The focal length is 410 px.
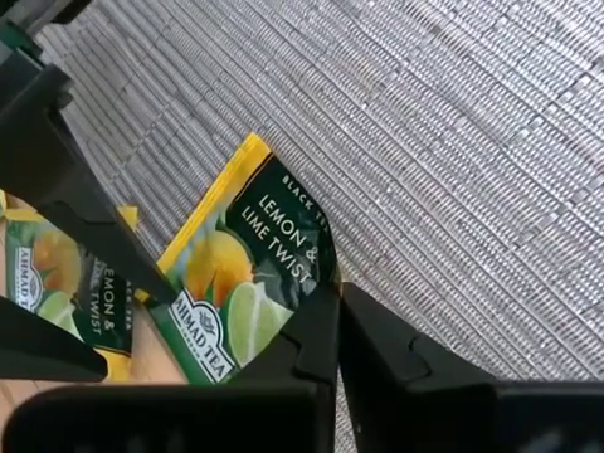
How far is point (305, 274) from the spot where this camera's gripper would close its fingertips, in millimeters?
18

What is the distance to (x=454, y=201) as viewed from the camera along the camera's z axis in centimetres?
10.6

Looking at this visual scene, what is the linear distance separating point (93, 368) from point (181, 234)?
0.187 ft

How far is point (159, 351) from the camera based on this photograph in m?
0.147

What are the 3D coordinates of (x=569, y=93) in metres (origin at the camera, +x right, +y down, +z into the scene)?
(0.063, -0.032, 0.096)

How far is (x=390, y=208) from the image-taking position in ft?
0.371

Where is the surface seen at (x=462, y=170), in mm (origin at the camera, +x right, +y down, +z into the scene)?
(42, -15, 105)

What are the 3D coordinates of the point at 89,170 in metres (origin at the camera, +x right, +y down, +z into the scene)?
(-0.063, -0.017, 0.121)

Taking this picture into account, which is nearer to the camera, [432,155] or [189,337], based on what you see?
[432,155]

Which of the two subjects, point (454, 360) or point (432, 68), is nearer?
point (454, 360)

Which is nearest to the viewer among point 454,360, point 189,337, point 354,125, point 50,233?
point 454,360

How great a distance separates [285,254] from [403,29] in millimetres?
73

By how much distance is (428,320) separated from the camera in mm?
109

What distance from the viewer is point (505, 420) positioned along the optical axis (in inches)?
1.38

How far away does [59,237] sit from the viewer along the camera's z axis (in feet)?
0.535

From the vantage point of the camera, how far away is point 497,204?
0.102 m

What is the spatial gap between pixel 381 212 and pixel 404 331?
4.6cm

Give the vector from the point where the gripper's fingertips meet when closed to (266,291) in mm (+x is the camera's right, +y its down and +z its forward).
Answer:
(-22, 2, 20)

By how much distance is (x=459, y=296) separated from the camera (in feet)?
0.348

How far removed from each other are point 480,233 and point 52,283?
16.1cm

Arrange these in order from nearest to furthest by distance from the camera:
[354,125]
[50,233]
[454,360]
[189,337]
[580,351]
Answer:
[454,360] → [580,351] → [354,125] → [189,337] → [50,233]

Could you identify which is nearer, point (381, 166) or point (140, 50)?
point (381, 166)

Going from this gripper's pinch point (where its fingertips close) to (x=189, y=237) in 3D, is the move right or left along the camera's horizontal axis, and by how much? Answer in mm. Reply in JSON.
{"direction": "left", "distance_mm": 50}

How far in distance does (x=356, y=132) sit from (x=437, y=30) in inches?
1.32

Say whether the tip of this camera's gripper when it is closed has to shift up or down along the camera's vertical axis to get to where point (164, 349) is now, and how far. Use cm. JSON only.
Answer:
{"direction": "down", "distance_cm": 2.5}

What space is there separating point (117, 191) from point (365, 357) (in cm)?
12.1

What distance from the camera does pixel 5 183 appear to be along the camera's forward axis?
0.351ft
